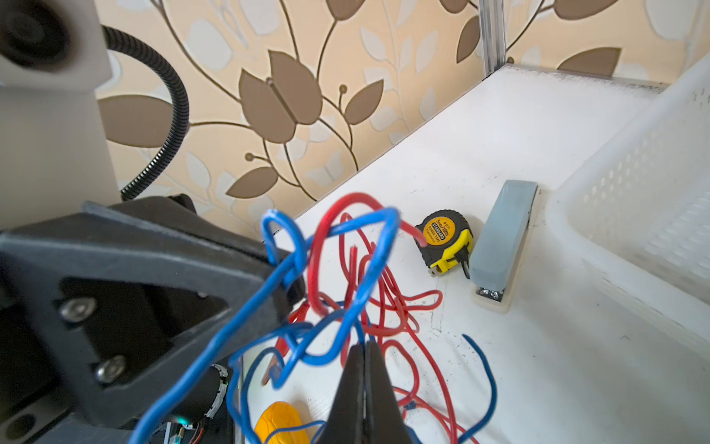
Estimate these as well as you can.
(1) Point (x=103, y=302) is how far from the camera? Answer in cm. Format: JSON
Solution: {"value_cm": 8}
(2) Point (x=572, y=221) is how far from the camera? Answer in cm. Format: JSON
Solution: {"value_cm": 20}
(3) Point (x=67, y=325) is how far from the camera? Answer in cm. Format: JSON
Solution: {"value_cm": 7}
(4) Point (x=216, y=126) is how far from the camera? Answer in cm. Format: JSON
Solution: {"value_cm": 46}
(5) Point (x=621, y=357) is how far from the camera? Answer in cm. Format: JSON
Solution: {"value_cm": 21}
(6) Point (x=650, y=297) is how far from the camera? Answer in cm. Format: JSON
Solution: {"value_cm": 14}
